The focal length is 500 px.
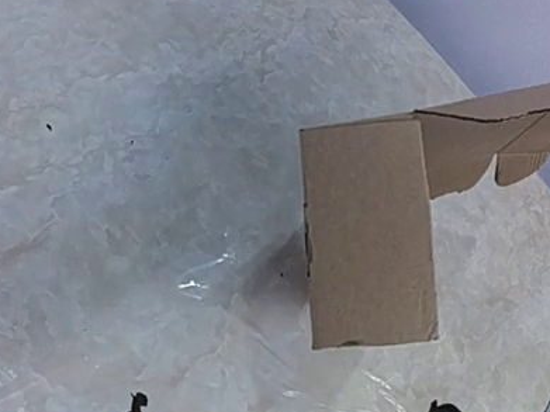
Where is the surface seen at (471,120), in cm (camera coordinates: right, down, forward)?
(8.0, -3.5, 18.9)

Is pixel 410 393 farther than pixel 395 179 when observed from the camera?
Yes

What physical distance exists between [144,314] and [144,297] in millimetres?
12

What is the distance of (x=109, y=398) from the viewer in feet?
0.91

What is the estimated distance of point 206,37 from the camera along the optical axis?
46.8cm

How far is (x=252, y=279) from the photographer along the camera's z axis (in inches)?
14.17

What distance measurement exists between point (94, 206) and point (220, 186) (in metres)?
0.10

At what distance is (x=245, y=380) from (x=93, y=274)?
122 mm

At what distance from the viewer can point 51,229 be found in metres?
0.31

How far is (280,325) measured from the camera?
351mm

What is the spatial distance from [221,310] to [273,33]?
1.037 ft

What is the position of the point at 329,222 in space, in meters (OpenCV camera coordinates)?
(0.022, 0.007, 0.199)

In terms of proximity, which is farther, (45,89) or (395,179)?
(45,89)

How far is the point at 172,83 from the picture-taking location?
1.379 feet

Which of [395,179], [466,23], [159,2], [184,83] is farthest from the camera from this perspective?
[466,23]

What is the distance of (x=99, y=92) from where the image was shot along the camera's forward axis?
38.2 centimetres

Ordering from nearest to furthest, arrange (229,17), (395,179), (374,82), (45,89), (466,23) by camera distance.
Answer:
(395,179)
(45,89)
(229,17)
(374,82)
(466,23)

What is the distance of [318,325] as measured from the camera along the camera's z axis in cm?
19.7

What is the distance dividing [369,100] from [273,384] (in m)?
0.33

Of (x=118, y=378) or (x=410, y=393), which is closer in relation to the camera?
(x=118, y=378)

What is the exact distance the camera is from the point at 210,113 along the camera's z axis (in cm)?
42.2

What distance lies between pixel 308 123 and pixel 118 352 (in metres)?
0.28

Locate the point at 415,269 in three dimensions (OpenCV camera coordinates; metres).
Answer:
(0.055, 0.025, 0.190)
